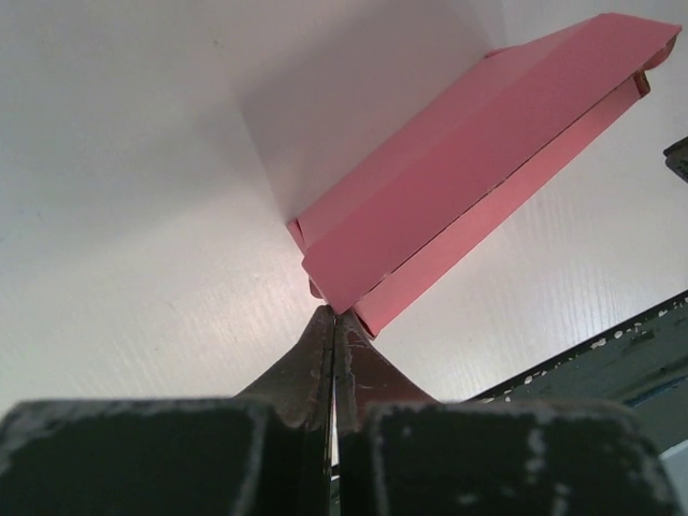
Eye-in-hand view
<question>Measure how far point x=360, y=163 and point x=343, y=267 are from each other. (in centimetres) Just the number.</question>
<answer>9.6</answer>
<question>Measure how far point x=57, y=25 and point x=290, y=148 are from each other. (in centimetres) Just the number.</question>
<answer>10.1</answer>
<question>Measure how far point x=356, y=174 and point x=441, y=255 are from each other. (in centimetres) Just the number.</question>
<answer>7.4</answer>
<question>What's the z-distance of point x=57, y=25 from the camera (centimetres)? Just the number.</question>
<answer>17.5</answer>
